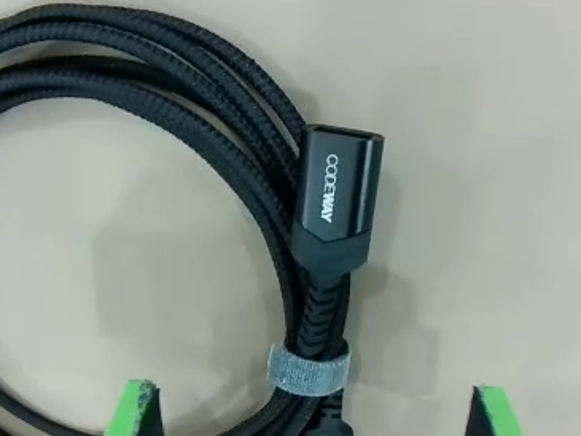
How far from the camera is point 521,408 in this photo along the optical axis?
16.5cm

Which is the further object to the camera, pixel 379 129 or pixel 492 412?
pixel 379 129

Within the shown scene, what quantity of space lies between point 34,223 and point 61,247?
0.010 metres

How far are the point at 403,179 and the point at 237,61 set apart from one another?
51 mm

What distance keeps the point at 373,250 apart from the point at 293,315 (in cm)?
2.7

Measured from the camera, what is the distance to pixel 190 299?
155mm

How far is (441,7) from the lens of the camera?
0.131 meters

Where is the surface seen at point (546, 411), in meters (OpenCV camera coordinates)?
(0.082, 0.062, 0.166)

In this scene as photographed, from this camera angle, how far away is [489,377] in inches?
6.36

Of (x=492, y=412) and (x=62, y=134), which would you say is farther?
(x=62, y=134)

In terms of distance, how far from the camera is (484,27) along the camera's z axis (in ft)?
0.435

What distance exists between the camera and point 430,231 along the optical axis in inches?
5.84

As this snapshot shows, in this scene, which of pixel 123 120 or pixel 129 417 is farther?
pixel 123 120

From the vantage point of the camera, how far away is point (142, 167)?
14.4cm

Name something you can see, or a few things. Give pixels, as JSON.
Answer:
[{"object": "banded cable coil", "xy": [91, 268]}]

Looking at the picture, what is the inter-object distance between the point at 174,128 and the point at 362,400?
0.310 feet

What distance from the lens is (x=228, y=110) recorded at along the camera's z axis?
133 millimetres

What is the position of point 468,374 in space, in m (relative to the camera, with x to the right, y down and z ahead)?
(0.053, 0.047, 0.161)
